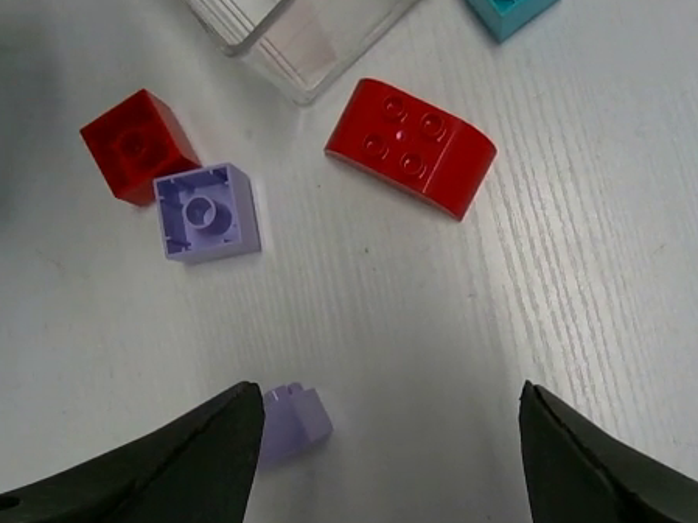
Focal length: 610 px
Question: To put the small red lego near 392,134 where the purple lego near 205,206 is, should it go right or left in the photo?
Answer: left

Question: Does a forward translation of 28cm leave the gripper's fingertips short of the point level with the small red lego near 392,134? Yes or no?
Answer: No.

